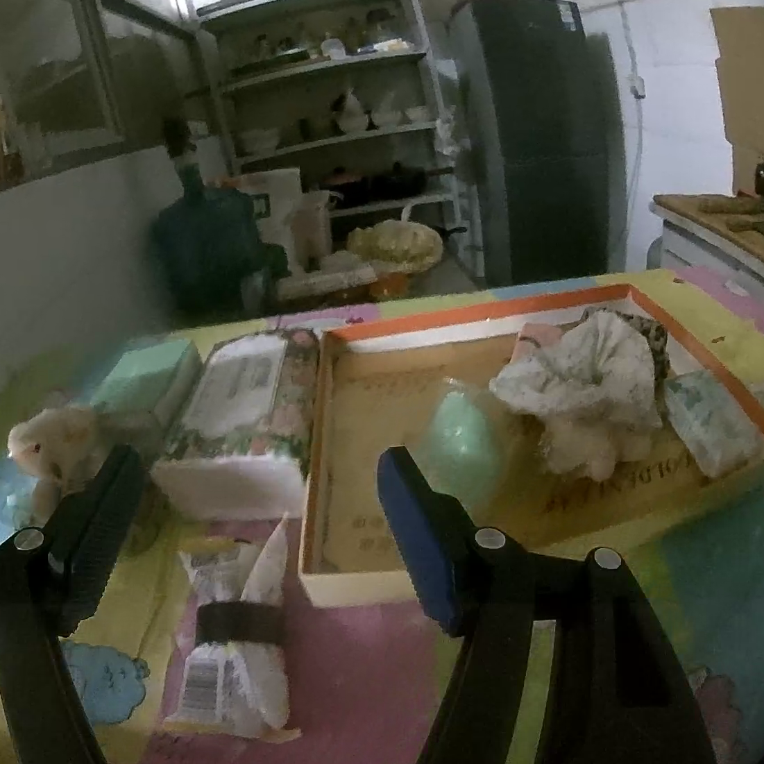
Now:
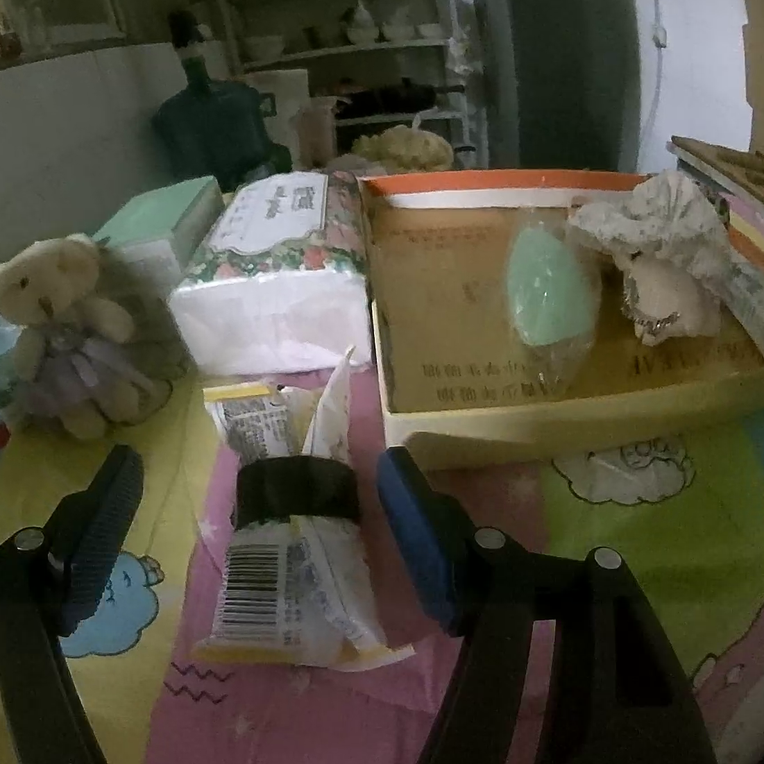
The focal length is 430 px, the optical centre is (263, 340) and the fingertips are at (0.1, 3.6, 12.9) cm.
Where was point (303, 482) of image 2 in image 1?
[239, 619]
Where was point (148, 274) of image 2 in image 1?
[137, 438]
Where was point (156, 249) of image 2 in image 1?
[142, 419]
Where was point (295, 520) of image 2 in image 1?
[231, 644]
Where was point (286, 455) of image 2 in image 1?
[228, 600]
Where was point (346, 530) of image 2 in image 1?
[268, 651]
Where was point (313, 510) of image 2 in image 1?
[245, 637]
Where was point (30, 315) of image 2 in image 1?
[43, 472]
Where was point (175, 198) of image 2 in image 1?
[159, 365]
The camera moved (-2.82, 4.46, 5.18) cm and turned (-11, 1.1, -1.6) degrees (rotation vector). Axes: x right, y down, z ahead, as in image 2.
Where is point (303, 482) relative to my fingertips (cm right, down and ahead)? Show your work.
Same point in image 1: (239, 619)
Lens distortion: too large to triangulate
Depth ≈ 12.1 cm
Right of the camera ≈ 1.2 cm
Down from the camera ≈ 4.2 cm
From the fingertips = (right, down, depth) - fingertips = (1.2, 4.2, 12.1) - (0.1, 3.6, 12.9) = (1.1, 0.6, -0.8) cm
If I closed now, would that point be between the fingertips? yes
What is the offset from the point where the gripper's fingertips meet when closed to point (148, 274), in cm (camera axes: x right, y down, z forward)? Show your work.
Same point in image 1: (137, 438)
Lens distortion: too large to triangulate
Depth ≈ 21.7 cm
Right of the camera ≈ -6.0 cm
Down from the camera ≈ -3.4 cm
From the fingertips = (right, down, depth) - fingertips = (-6.0, -3.4, 21.7) - (0.1, 3.6, 12.9) = (-6.1, -7.0, 8.8) cm
If I closed now, would that point be between the fingertips? no
